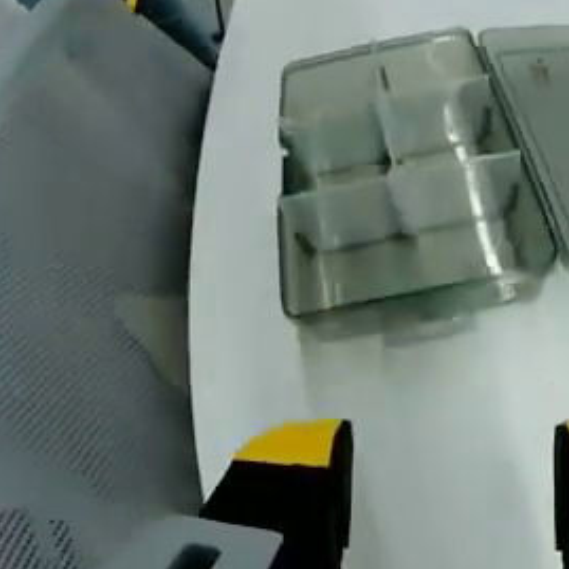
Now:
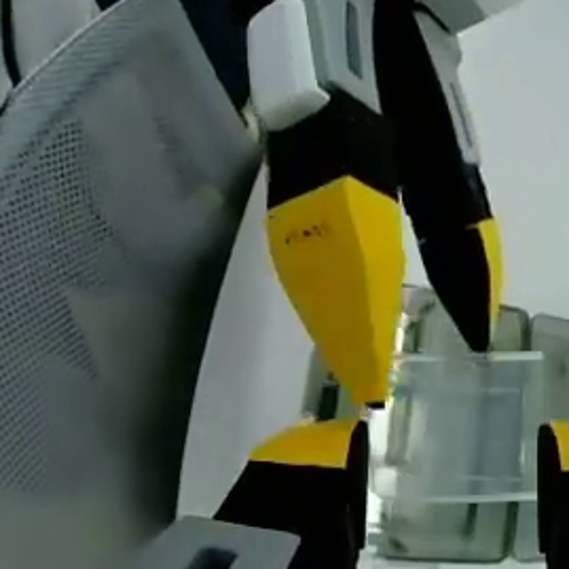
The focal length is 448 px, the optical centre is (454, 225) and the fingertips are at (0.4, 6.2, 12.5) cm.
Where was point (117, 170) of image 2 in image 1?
[76, 119]
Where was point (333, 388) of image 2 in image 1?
[290, 158]
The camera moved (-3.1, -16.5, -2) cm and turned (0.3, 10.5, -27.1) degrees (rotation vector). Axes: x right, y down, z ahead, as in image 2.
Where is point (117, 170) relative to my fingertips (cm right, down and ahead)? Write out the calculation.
Match in image 1: (76, 119)
Lens distortion: too large to triangulate
Estimated depth ≈ 20.2 cm
Right of the camera ≈ -19.3 cm
Down from the camera ≈ -3.1 cm
From the fingertips = (right, down, depth) - fingertips = (-19.3, -3.1, 20.2) - (0.4, 6.2, 12.5) = (-19.7, -9.3, 7.7) cm
If I closed now, would that point be between the fingertips? no
